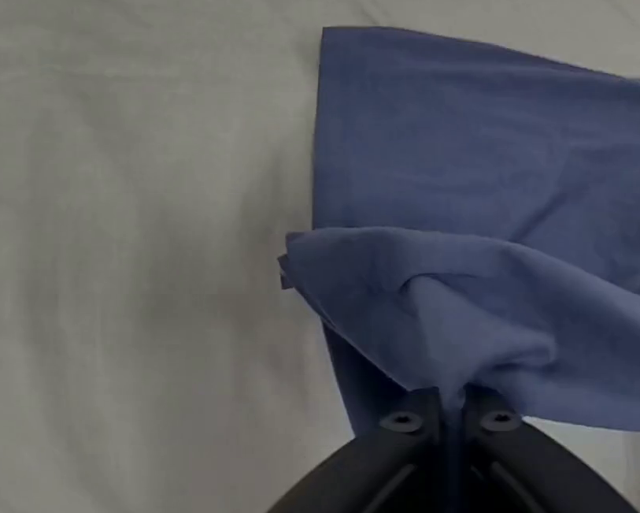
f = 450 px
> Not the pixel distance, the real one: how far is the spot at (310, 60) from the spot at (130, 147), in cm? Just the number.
14.4
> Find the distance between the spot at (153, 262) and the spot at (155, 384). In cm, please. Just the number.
6.7
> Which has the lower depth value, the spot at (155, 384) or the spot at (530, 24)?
spot at (155, 384)
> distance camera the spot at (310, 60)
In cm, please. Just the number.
31.4
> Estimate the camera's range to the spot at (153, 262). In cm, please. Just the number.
25.2
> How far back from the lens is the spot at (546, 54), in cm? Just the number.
32.6
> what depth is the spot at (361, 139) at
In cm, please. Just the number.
28.1
